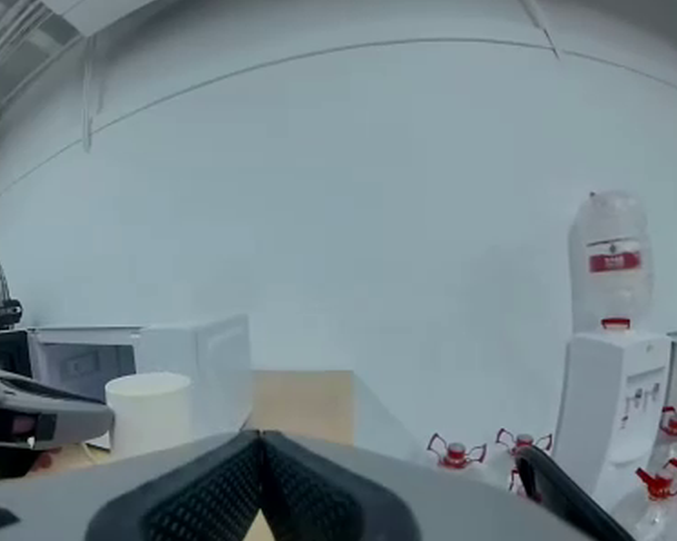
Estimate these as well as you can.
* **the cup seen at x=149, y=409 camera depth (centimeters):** 16.9
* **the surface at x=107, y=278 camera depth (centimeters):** 106.4
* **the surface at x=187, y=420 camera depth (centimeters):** 19.7
